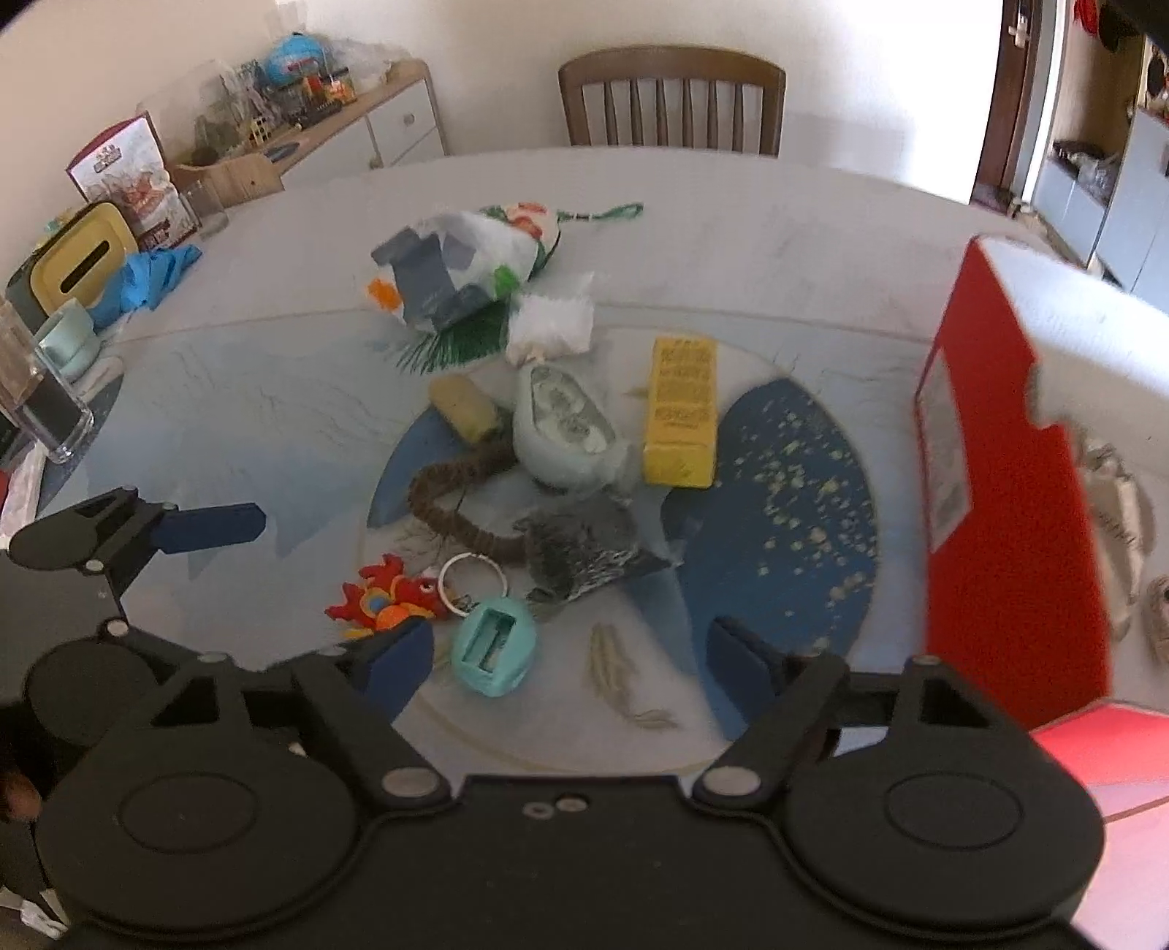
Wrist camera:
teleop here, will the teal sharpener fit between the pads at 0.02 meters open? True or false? False.
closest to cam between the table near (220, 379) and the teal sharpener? The teal sharpener is closer.
